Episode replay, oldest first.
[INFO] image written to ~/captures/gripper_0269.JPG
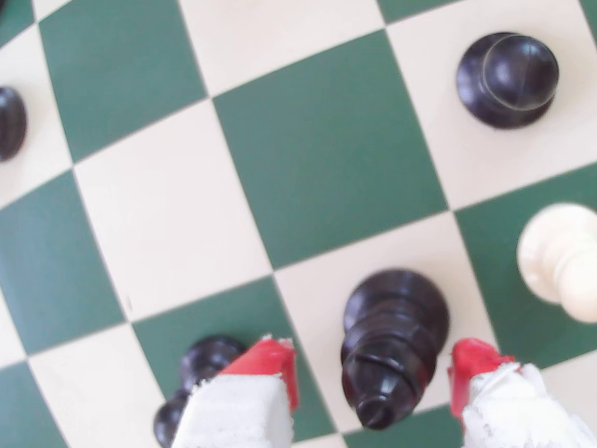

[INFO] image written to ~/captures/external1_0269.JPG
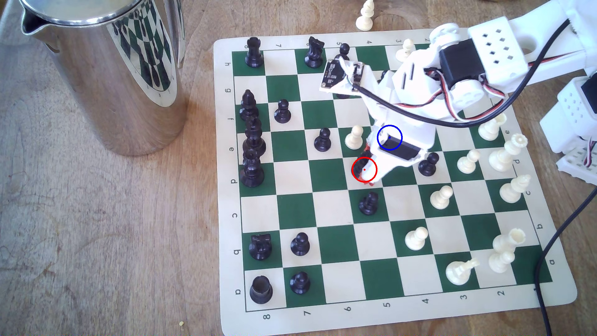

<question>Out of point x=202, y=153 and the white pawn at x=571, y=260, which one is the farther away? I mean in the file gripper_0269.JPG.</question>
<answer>Point x=202, y=153.</answer>
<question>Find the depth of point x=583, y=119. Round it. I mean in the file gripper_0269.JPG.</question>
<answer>11 centimeters.</answer>
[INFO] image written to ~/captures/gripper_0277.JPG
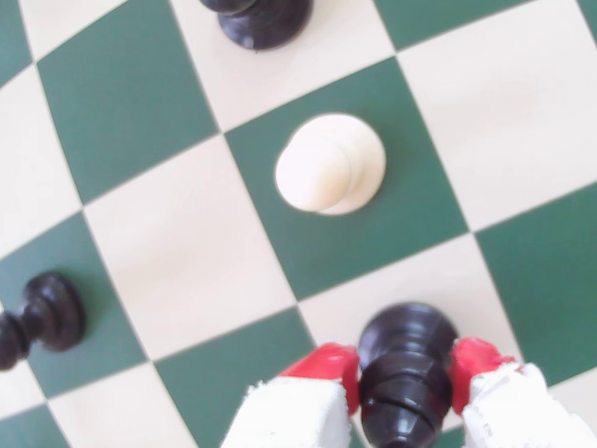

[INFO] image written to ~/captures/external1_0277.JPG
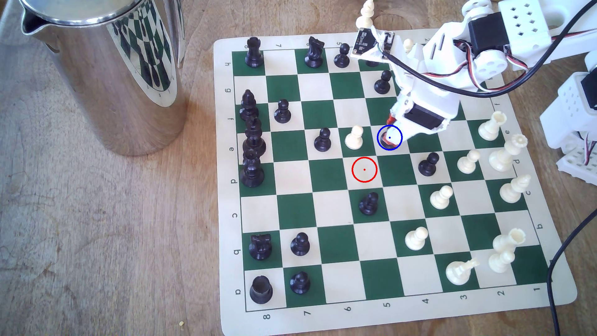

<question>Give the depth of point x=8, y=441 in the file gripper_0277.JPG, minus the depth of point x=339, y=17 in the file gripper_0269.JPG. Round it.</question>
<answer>3 centimeters.</answer>
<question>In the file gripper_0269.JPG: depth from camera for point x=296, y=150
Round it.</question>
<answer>12 centimeters.</answer>
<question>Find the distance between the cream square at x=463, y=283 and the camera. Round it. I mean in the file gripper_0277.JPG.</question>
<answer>12 centimeters.</answer>
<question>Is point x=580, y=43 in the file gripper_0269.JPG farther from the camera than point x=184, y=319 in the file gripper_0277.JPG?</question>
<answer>Nope.</answer>
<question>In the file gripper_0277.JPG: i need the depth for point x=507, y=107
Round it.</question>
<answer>11 centimeters.</answer>
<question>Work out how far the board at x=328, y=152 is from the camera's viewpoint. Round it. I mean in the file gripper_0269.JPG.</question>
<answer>12 centimeters.</answer>
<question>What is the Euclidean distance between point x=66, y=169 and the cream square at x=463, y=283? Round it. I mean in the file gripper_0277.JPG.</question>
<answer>9 centimeters.</answer>
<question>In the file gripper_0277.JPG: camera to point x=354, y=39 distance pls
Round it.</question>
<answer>12 centimeters.</answer>
